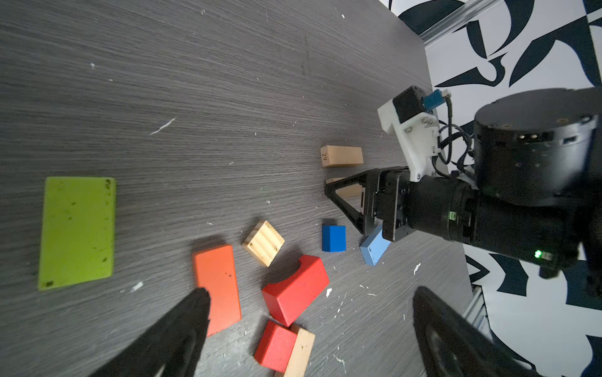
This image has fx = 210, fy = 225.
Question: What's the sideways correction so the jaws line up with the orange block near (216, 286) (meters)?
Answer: 0.073 meters to the left, approximately.

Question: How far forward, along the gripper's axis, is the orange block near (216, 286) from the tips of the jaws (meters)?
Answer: About 0.055 meters.

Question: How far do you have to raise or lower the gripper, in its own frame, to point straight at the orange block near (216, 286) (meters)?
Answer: Move the gripper 0.060 meters down.

